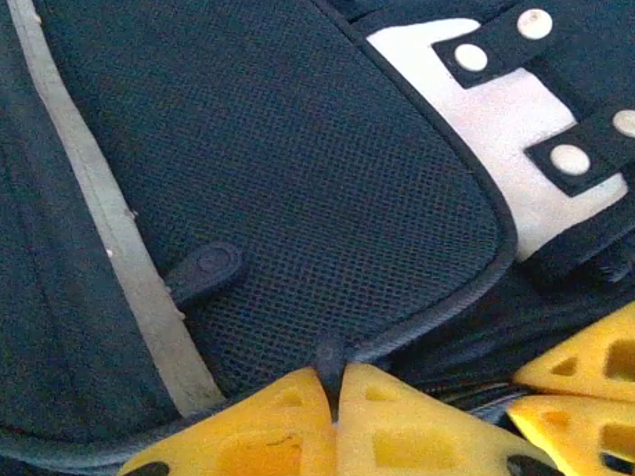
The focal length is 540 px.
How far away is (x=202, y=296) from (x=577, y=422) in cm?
9.2

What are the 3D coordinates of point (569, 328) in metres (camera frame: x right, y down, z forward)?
(0.073, 0.026, 0.157)

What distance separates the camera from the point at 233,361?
0.422 ft

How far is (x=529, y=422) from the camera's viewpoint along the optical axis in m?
0.128

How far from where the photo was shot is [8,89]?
0.552 feet

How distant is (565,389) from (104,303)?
112 millimetres

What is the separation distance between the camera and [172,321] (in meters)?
0.132

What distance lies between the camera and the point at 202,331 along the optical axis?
0.438ft

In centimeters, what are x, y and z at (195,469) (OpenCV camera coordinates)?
(-1.4, 2.7, 6.5)

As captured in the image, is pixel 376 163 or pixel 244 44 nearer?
pixel 376 163

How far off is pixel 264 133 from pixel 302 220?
3.6 centimetres

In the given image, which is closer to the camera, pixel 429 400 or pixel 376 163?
pixel 429 400

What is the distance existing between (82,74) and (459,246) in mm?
136

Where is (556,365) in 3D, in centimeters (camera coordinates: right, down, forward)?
(5.8, 3.1, 13.2)

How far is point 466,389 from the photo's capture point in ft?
0.456

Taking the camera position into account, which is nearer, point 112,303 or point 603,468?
point 603,468

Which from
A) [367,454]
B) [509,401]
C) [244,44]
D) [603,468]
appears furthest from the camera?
[244,44]

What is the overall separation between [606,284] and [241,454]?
5.72 inches

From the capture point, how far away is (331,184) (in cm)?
16.1

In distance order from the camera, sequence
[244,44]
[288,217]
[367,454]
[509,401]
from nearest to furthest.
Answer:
[367,454] < [509,401] < [288,217] < [244,44]

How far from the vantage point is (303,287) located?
5.56 inches

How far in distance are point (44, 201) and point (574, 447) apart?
0.146m

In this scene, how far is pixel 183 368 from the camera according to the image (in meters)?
0.126
